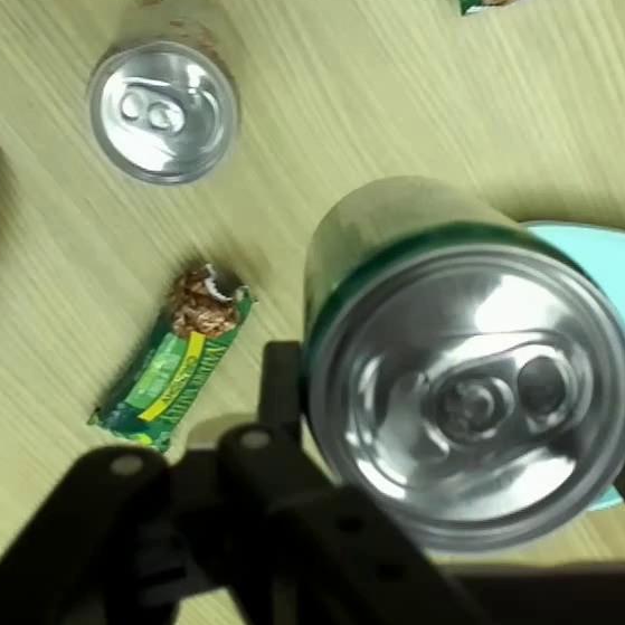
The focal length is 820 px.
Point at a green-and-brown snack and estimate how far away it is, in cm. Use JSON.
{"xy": [209, 306], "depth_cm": 42.7}
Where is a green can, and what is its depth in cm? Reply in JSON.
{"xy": [472, 362], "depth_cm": 12.8}
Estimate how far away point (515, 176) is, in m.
0.425
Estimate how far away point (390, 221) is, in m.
0.146
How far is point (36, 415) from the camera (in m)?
0.482
